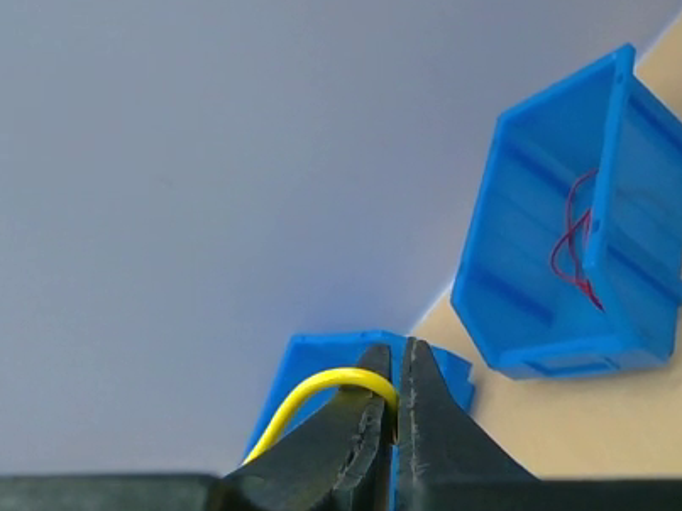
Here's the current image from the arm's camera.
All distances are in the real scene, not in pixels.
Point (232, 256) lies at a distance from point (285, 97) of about 18.1 cm.
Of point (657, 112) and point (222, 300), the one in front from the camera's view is point (657, 112).
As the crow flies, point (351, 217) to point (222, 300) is 17.0 cm.
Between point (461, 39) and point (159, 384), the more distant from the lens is point (159, 384).
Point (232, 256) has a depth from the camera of 73.1 cm.
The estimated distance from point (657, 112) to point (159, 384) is 60.4 cm.
